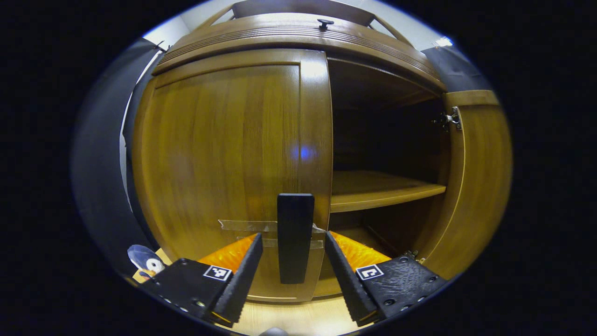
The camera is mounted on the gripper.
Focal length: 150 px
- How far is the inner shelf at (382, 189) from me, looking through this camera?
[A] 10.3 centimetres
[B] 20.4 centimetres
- [B]
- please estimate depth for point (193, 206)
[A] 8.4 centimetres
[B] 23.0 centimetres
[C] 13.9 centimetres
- [C]
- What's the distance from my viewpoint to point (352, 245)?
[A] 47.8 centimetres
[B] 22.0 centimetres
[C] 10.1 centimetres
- [C]
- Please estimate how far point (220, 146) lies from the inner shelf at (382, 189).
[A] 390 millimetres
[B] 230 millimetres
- [B]
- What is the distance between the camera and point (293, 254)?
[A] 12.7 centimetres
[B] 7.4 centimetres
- [A]
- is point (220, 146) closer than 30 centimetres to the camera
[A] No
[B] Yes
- [B]
